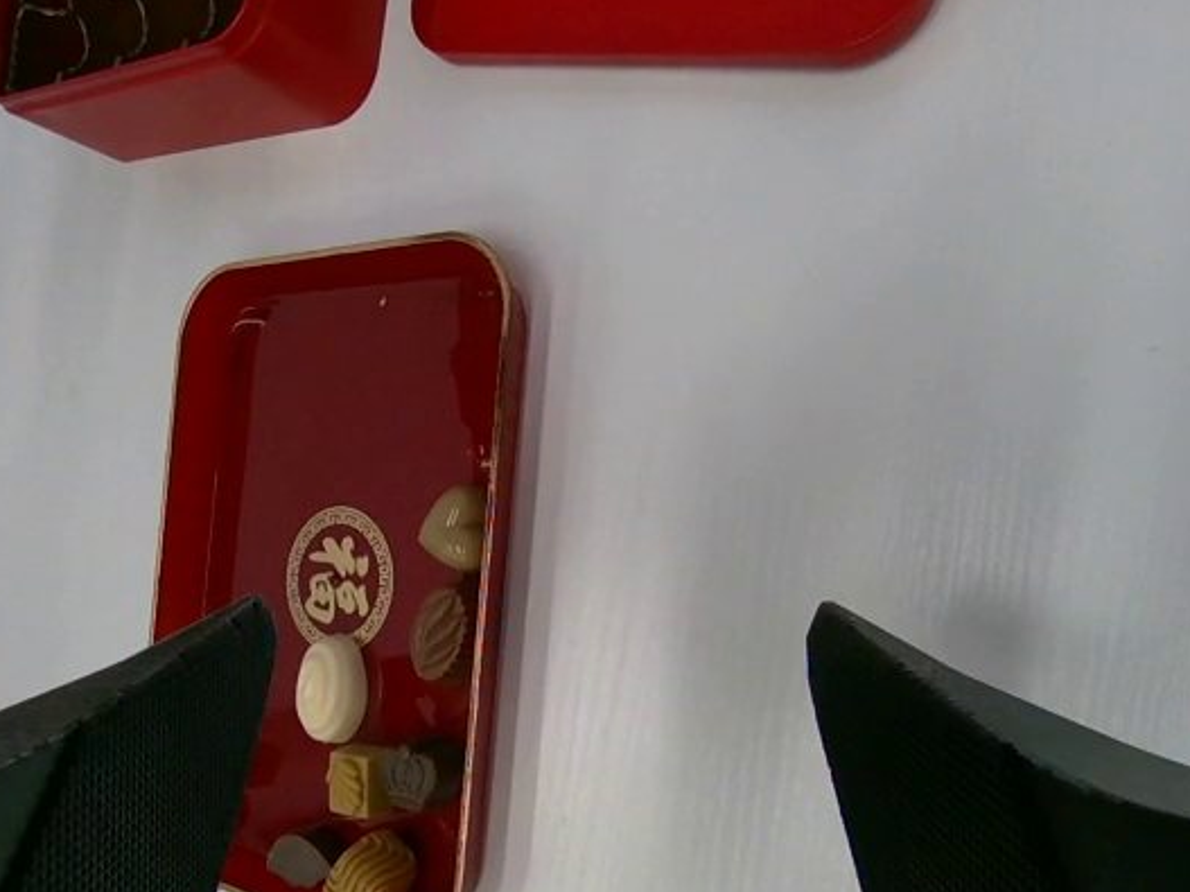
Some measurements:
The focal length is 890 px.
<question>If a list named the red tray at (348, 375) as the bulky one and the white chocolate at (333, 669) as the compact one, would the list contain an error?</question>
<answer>No</answer>
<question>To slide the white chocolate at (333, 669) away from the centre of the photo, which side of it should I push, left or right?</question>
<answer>Right</answer>
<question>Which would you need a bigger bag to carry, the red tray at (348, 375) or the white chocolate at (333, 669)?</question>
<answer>The red tray</answer>
